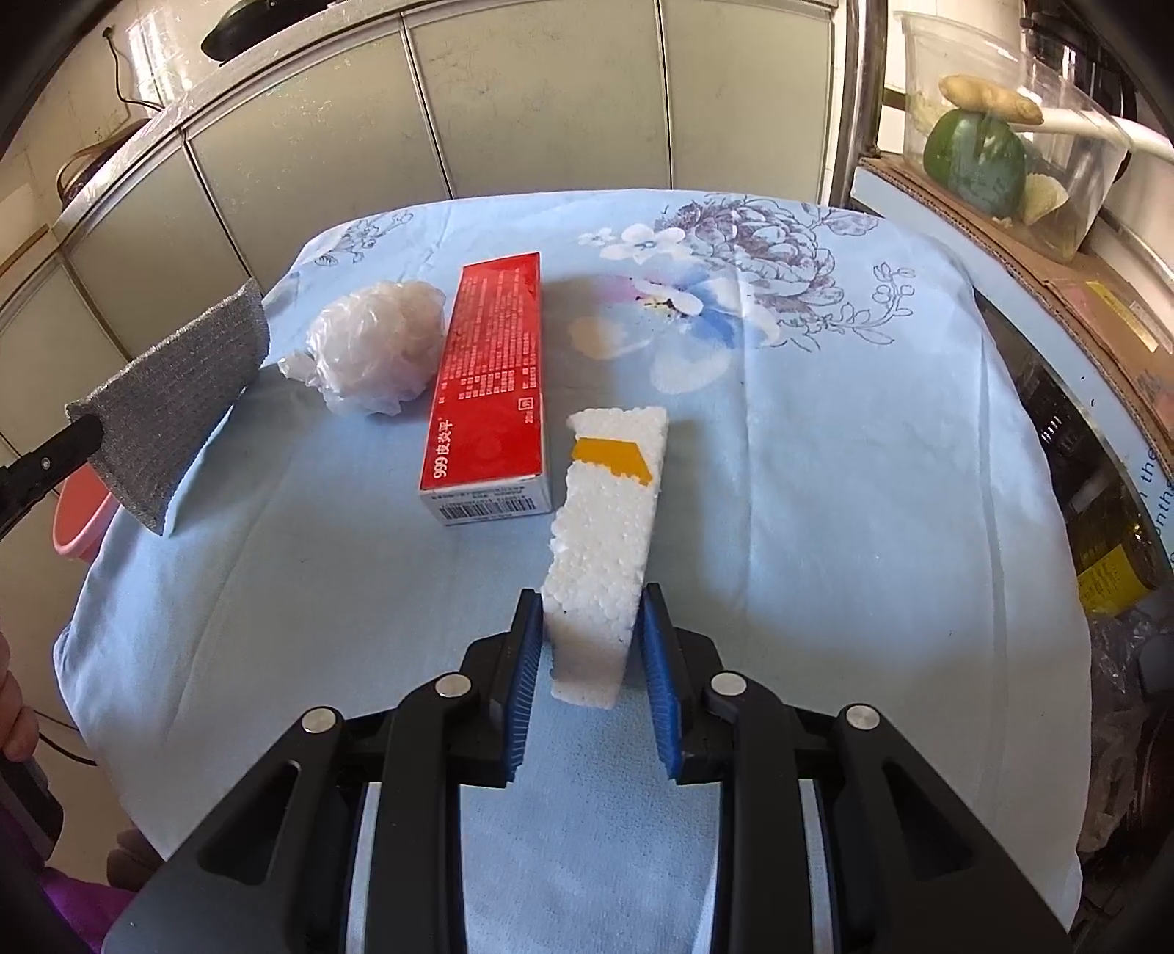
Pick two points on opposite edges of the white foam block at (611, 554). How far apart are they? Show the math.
Real size ≈ 2.7 cm
Edges: (550, 545), (646, 560)
Size in the image = √((646 − 550)² + (560 − 545)²) = 97 px
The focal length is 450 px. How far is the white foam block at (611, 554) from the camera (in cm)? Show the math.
Depth = focal length × real size / size in the image = 450 × 2.7 / 97 = 12.5 cm
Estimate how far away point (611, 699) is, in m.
0.110
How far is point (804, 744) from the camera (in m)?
0.064
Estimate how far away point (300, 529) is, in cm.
15.8
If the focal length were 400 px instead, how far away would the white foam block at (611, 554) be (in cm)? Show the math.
Depth = focal length × real size / size in the image = 400 × 2.7 / 97 = 11.1 cm
